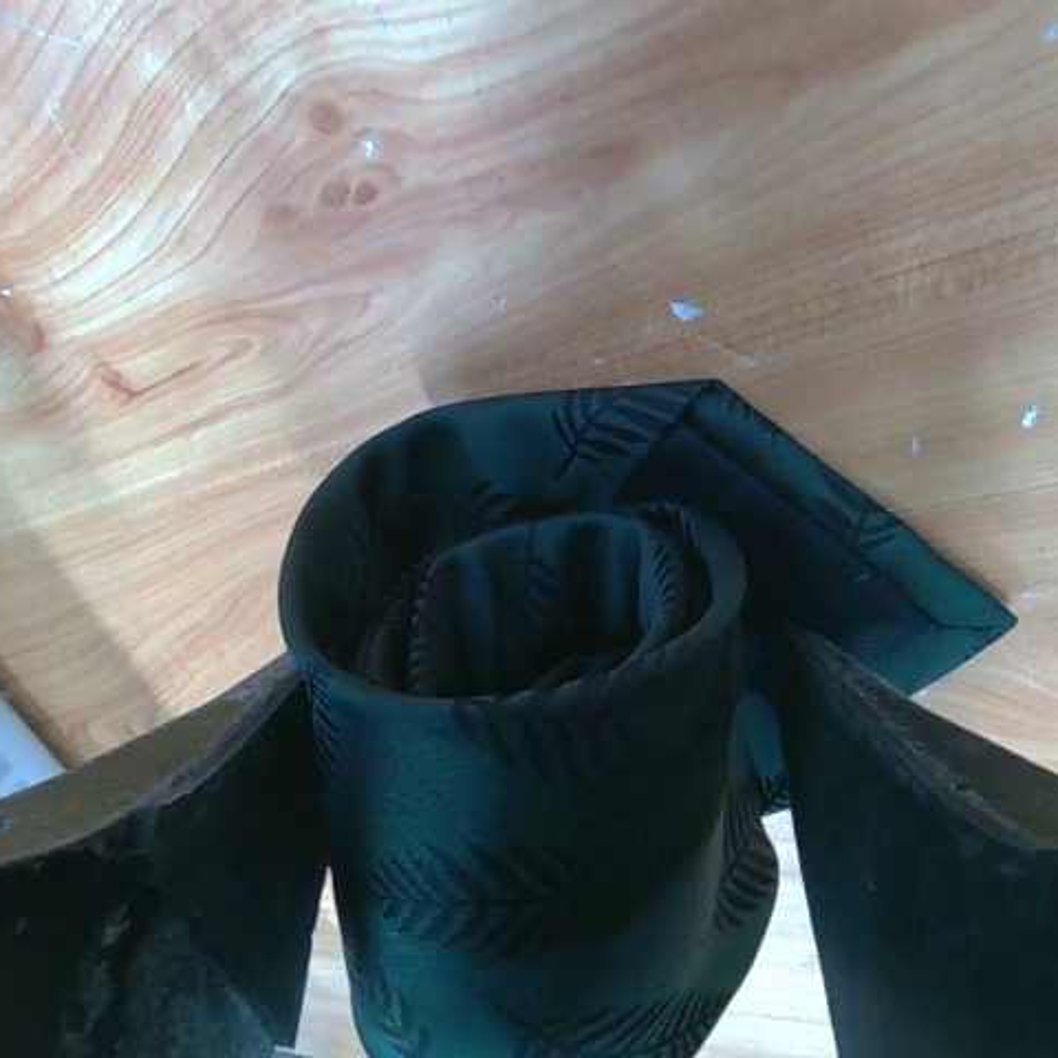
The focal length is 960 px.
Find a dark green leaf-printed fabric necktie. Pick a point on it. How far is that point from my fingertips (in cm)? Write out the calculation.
Where the fingertips would meet: pixel (568, 649), depth ≈ 14.9 cm
Dark green leaf-printed fabric necktie: pixel (569, 552), depth ≈ 13.8 cm
Forward = object depth - fingertip depth = 13.8 - 14.9 = -1.1 cm
Right of the fingertips ≈ 0.0 cm
Down from the fingertips ≈ -1.5 cm
Total distance = √(forward² + right² + down²) = √((-1.1)² + 0.0² + (-1.5)²) = 1.9 cm
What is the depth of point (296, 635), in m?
0.114
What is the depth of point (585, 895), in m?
0.109
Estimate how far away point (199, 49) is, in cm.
13.7
